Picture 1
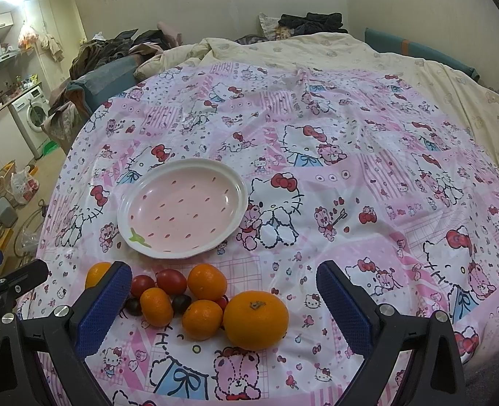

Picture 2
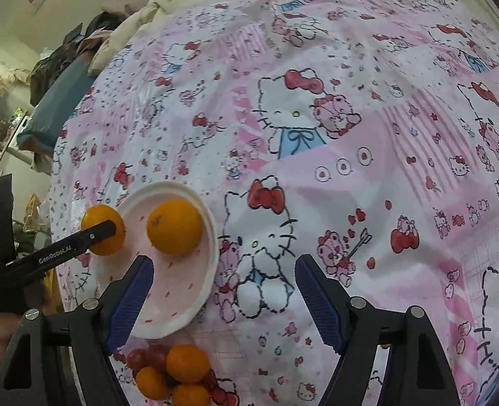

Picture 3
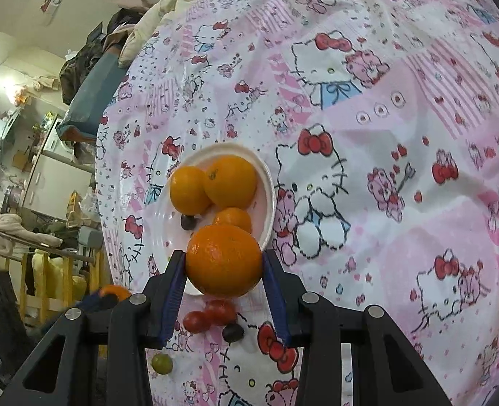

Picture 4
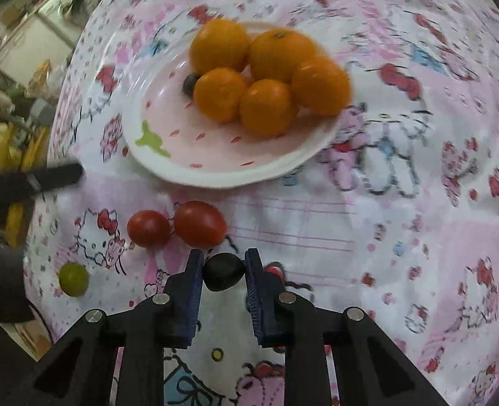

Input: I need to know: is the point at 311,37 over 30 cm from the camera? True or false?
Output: False.
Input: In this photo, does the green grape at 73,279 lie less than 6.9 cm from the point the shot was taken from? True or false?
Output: False.
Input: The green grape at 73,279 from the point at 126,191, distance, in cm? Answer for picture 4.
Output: 9.6 cm.
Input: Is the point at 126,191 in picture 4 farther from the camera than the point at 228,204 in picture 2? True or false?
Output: False.
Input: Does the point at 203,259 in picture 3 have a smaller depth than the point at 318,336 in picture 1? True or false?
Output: True.
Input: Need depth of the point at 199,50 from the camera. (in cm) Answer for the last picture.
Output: 15.7 cm.
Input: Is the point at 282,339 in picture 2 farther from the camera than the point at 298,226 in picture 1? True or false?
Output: False.
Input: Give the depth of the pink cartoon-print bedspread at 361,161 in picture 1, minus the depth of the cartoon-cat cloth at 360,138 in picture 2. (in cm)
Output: 15.6 cm.
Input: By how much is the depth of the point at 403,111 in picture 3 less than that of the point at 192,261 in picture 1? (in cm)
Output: 10.4 cm.
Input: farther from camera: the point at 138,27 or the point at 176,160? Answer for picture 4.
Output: The point at 138,27.
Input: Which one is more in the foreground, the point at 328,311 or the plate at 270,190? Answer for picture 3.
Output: The point at 328,311.
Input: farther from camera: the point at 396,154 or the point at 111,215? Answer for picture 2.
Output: The point at 111,215.
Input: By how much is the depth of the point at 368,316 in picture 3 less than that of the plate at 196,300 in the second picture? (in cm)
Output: 13.8 cm.
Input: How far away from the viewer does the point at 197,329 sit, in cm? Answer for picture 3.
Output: 23.3 cm.
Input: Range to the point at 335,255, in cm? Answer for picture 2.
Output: 18.4 cm.
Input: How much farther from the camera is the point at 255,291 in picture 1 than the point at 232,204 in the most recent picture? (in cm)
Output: 4.7 cm.
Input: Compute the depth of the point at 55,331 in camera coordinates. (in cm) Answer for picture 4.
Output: 13.7 cm.
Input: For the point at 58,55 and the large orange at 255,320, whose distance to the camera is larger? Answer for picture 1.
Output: The point at 58,55.
